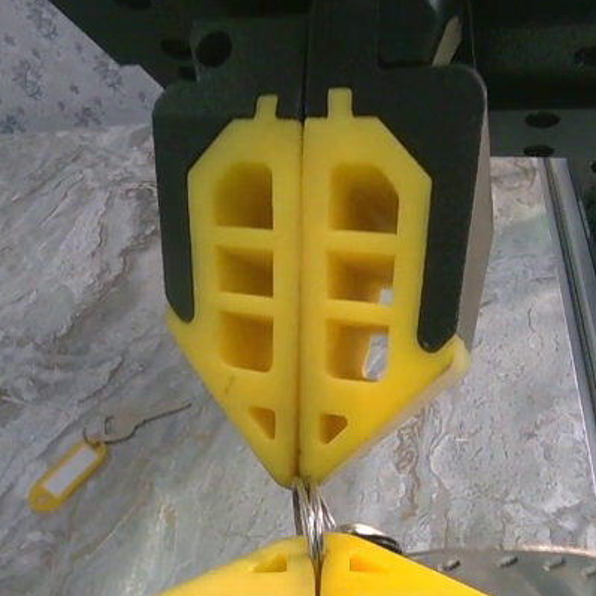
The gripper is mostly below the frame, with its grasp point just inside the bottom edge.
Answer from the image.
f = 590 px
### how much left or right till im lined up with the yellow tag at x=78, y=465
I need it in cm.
12.8 cm left

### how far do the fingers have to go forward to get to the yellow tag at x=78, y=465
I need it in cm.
Approx. 19.1 cm

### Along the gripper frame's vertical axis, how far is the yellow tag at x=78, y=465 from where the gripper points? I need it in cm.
12.3 cm down

